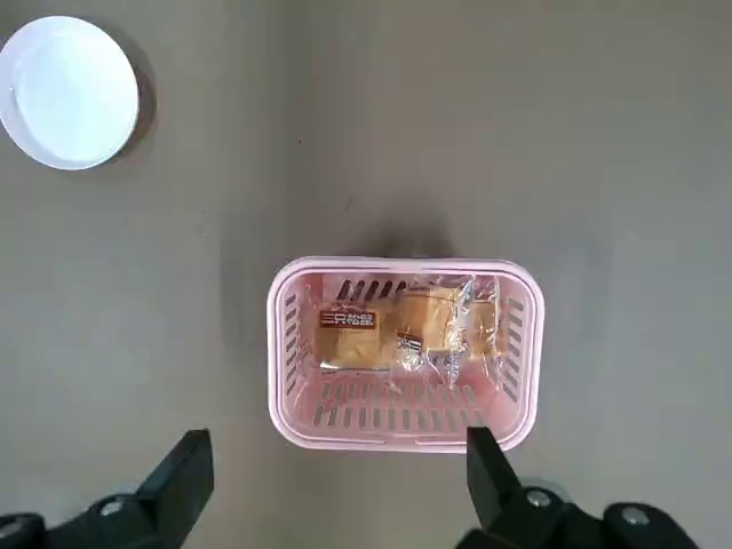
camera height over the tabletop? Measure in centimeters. 58.3 cm
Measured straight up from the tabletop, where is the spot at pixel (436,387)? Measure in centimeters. 3.9 cm
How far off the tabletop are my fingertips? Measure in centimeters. 43.6 cm
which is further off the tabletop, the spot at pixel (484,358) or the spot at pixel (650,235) The spot at pixel (484,358)
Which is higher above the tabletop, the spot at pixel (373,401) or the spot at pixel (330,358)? The spot at pixel (330,358)
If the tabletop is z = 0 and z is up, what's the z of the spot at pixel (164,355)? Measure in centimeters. 0.0 cm
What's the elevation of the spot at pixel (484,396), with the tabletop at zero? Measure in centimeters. 7.2 cm
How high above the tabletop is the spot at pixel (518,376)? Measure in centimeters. 12.6 cm
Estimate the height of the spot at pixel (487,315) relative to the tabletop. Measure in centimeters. 10.2 cm
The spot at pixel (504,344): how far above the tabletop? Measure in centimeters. 9.8 cm
